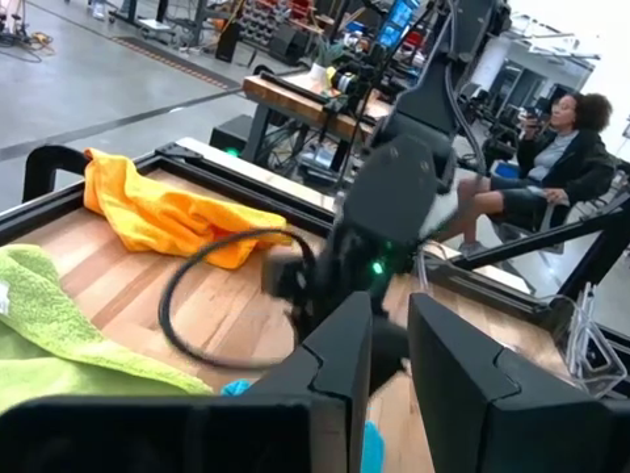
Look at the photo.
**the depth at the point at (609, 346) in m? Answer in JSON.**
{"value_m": 0.49}

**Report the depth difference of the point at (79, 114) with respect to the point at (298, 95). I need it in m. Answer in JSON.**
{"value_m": 1.17}

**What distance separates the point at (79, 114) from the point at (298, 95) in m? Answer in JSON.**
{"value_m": 1.87}

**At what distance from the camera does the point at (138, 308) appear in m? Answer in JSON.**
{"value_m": 0.44}

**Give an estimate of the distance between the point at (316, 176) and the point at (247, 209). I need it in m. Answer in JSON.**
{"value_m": 2.15}

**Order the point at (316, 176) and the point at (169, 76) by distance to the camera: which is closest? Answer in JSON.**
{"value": "point at (316, 176)"}

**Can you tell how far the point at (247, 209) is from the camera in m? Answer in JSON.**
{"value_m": 0.58}

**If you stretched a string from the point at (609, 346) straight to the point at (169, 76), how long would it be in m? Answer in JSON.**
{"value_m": 4.54}

